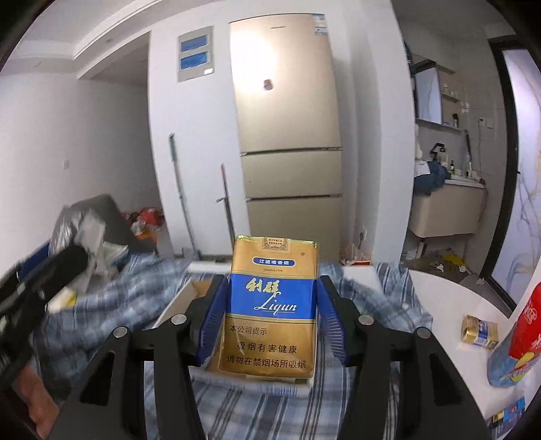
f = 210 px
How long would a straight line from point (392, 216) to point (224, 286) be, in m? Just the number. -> 1.289
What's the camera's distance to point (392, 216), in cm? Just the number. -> 112.8
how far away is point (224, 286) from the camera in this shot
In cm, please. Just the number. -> 10.9
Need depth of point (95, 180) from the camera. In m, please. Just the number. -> 1.935
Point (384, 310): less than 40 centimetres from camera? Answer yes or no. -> yes
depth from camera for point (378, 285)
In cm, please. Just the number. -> 37.9
